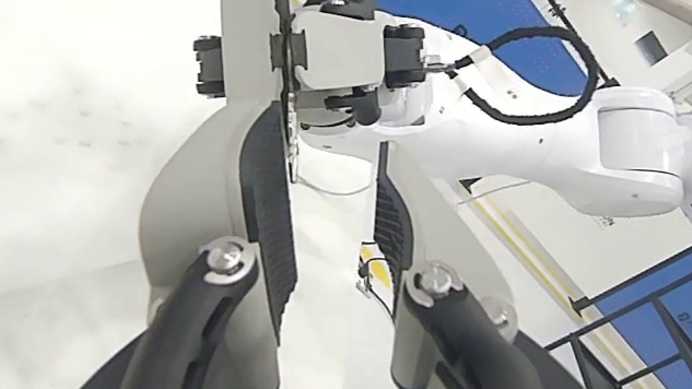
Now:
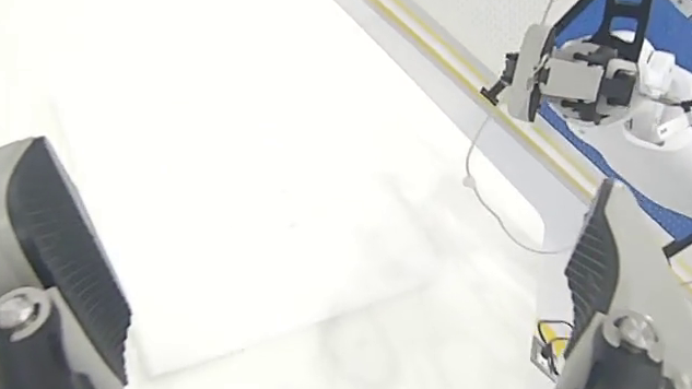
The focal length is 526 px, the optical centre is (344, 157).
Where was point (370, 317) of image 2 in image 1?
hidden
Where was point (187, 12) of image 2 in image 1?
out of view
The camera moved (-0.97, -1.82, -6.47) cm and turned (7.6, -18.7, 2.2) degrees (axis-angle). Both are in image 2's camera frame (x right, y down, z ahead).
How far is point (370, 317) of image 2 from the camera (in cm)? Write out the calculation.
In image 1: hidden, so can't triangulate
Depth: about 39.5 cm
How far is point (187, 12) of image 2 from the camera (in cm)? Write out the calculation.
In image 1: out of view, so can't triangulate
Depth: about 50.5 cm
